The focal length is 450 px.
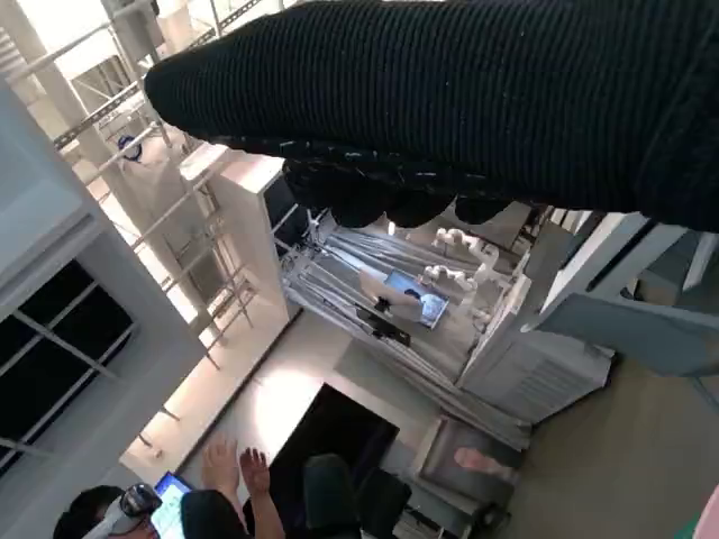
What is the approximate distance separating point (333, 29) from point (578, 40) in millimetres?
33

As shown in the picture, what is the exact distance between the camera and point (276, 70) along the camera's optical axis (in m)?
0.071

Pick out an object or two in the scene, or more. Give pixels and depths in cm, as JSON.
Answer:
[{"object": "glove", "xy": [473, 101], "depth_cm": 6.0}]

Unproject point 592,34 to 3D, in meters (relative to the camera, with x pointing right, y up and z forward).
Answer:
(0.028, 0.028, 0.053)

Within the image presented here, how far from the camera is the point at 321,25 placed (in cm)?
6.7

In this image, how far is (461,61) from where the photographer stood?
59 mm

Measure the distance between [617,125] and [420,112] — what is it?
0.081 feet

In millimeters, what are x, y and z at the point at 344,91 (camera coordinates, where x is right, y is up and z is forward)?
(-2, 26, 66)

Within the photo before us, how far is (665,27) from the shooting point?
0.163ft

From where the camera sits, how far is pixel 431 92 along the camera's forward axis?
0.203 ft

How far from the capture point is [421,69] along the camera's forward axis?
6.1cm

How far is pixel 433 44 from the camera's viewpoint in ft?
0.199

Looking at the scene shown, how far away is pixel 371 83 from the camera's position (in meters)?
0.064
